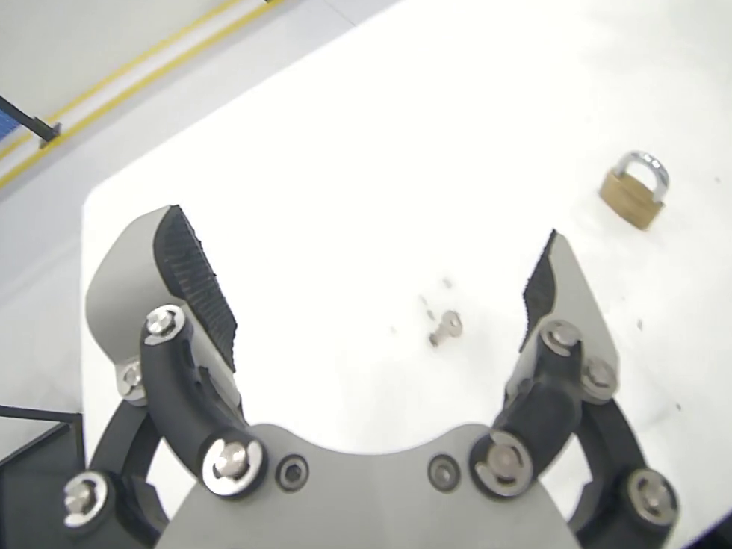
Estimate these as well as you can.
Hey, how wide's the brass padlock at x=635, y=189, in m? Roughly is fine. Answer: 0.04 m
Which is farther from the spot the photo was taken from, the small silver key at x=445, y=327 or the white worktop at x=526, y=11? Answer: the white worktop
